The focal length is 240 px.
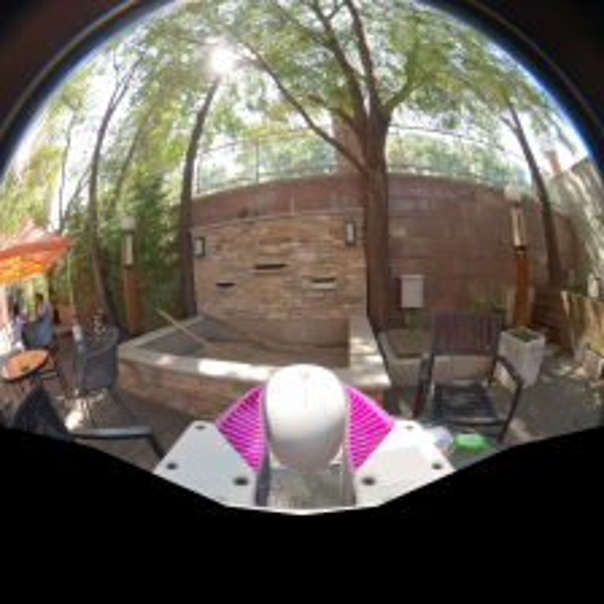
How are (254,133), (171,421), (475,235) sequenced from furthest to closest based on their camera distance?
1. (254,133)
2. (475,235)
3. (171,421)

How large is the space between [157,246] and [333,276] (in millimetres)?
2566

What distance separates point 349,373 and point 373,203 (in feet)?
7.233

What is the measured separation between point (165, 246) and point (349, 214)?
2671 millimetres

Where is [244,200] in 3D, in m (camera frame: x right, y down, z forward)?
(-0.932, -1.602, 3.454)

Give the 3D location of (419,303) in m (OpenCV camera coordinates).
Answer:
(1.647, 0.030, 3.047)

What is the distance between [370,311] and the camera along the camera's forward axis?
3.045m

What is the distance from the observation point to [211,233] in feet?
11.087

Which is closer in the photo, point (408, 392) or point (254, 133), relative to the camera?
point (408, 392)

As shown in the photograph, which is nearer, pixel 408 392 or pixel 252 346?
pixel 408 392

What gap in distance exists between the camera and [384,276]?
2.872 m

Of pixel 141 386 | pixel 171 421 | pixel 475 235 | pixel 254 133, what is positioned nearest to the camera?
pixel 171 421

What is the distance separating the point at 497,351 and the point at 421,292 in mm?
2073

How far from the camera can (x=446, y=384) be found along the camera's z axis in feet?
3.973

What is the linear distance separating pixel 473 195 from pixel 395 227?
5.196ft

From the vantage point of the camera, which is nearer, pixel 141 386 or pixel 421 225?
pixel 141 386

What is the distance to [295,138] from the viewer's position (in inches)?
123.75

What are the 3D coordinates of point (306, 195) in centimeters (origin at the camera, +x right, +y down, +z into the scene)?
(5.4, -156.4, 325.4)

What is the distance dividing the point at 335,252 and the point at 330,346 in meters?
1.268

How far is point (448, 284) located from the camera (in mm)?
3092

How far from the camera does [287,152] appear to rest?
10.566 ft

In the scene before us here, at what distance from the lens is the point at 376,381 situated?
1.286 metres

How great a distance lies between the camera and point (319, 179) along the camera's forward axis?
10.412ft
